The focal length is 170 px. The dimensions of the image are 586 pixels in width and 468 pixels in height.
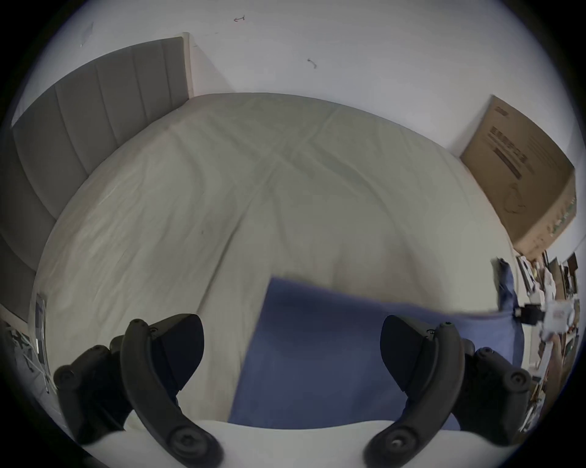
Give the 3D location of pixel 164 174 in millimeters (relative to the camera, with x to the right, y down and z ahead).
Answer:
(-223, -105, 235)

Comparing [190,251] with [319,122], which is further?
[319,122]

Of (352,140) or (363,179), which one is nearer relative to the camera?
(363,179)

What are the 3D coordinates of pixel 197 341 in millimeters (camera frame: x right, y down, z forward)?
(-51, 57, 72)

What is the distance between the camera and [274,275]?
0.167 metres

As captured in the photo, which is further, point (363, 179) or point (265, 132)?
point (265, 132)

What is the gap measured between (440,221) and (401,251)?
15.2 cm

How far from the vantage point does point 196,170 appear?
244 mm

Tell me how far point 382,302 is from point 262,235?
0.152 meters

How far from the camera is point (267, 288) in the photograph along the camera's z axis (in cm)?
15.9

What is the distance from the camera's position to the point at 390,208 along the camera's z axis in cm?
24.5

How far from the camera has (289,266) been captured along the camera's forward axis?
0.573 ft

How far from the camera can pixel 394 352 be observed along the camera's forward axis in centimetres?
6.6

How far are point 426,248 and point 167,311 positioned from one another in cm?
33.7

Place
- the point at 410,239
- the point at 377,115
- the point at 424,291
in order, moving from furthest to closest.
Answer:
the point at 377,115
the point at 410,239
the point at 424,291

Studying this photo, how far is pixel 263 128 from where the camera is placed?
0.346 metres

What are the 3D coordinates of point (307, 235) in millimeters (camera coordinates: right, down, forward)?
(16, 1, 198)

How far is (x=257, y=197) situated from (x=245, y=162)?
88 mm

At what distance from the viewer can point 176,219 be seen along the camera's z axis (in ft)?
0.620

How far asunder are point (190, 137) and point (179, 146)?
0.044m

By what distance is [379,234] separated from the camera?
0.213 m

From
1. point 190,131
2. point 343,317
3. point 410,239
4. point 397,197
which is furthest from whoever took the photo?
point 190,131

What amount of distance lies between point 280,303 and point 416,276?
17.3 centimetres
